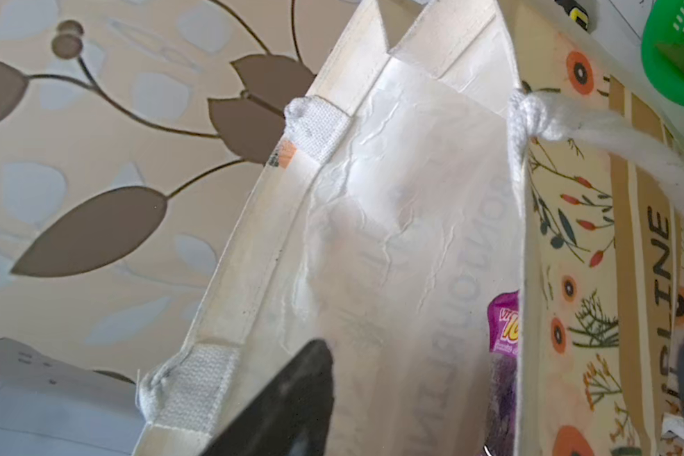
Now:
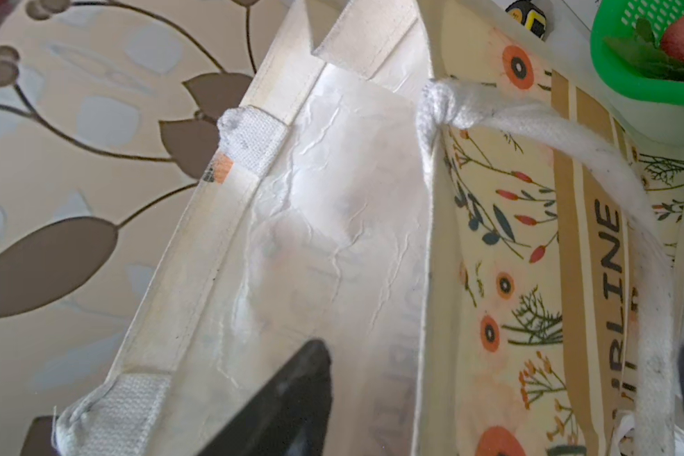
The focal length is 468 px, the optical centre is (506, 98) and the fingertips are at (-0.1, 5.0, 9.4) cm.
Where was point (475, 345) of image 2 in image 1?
[547, 345]
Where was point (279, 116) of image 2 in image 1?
[342, 107]
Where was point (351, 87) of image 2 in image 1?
[412, 82]
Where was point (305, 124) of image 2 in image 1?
[367, 116]
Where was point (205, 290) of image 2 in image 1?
[268, 269]
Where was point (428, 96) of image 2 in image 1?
[520, 108]
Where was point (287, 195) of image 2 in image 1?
[345, 182]
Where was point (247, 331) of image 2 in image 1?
[306, 311]
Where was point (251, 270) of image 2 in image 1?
[309, 252]
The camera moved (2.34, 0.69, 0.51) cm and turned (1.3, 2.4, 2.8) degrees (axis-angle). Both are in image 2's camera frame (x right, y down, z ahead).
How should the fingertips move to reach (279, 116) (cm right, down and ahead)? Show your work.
Same point in image 1: (342, 107)
Lens distortion: small
With the camera's turn undone = (342, 107) rotated by (-1.3, -2.4, -2.8) degrees = (320, 126)
Shift in x = 320 − 279 = 41 px
Pixels from centre = 320 − 506 = -186 px
Depth = (focal length × move right − pixels from centre × move ahead) ÷ shift = (468 × 2.34 − (-186) × 0.51) ÷ 41 = (1095.12 − (-94.86)) ÷ 41 = 1189.98 ÷ 41 = 29.0 cm
Right of the camera ≈ -14.2 cm
Down from the camera ≈ 1.0 cm
Offset = (right, down, depth) − fingertips = (-14.2, 1.0, 29.0) − (-0.1, 5.0, 9.4) = (-14.1, -4.0, 19.6) cm
Would the fingertips close on that exact spot? no
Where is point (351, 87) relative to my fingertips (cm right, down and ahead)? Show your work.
Same point in image 1: (412, 82)
Lens distortion: small
With the camera's turn undone = (412, 82) rotated by (-1.3, -2.4, -2.8) degrees = (391, 98)
Shift in x = 391 − 351 = 40 px
Pixels from centre = 391 − 506 = -115 px
Depth = (focal length × move right − pixels from centre × move ahead) ÷ shift = (468 × 2.34 − (-115) × 0.51) ÷ 40 = (1095.12 − (-58.65)) ÷ 40 = 1153.77 ÷ 40 = 28.8 cm
Right of the camera = (x − centre x) × depth ÷ focal length = (351 − 506) × 28.8 ÷ 468 = -9.5 cm
Down from the camera = (y − centre y) × depth ÷ focal length = (87 − 98) × 28.8 ÷ 468 = -0.7 cm
Offset = (right, down, depth) − fingertips = (-9.5, -0.7, 28.8) − (-0.1, 5.0, 9.4) = (-9.4, -5.7, 19.4) cm
Would the fingertips close on that exact spot? no
